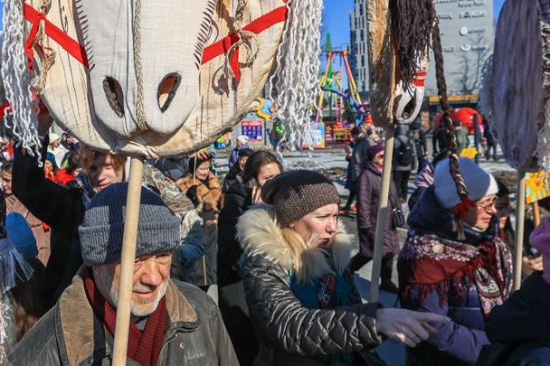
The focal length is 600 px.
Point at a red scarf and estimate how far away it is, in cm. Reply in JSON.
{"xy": [136, 336], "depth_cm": 126.9}
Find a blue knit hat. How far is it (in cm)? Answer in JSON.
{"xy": [111, 226], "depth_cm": 126.2}
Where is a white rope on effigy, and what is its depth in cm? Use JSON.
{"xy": [22, 26], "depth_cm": 126.1}
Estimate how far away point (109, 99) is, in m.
1.18
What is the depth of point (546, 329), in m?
1.17
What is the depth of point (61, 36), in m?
1.25
